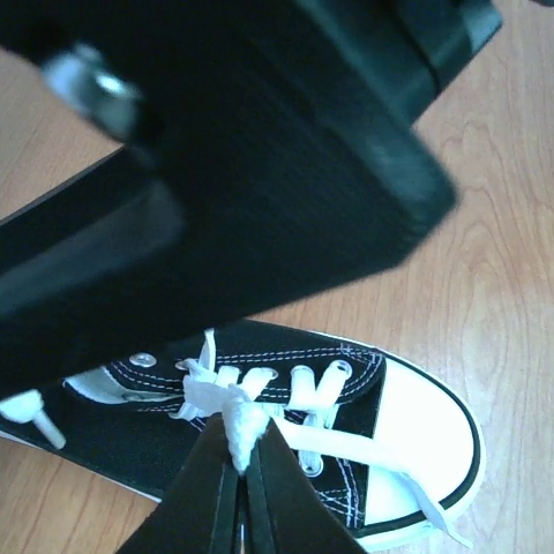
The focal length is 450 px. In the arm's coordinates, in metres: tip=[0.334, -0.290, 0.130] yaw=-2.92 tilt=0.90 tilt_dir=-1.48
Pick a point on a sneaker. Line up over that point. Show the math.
Sneaker: at (390, 444)
Spot straight below the gripper: (242, 442)
Offset right in the picture: about 0.073 m
Offset up in the picture: about 0.008 m
Picture right, in the arm's axes = (cos(yaw), sin(yaw)) = (cos(-2.92), sin(-2.92)) = (-0.976, -0.220)
Picture up, in the arm's axes = (-sin(yaw), cos(yaw)) = (0.220, -0.976)
Move = offset right * picture right + offset up * picture up = 0.073 * (-0.976, -0.220) + 0.008 * (0.220, -0.976) = (-0.069, -0.024) m
New position = tip + move = (0.334, -0.290) + (-0.069, -0.024) = (0.265, -0.314) m
Distance to move = sqrt((-0.069)^2 + (-0.024)^2) = 0.073 m
Lined up to begin with (within 0.02 m)? 0.073 >= 0.02, so no
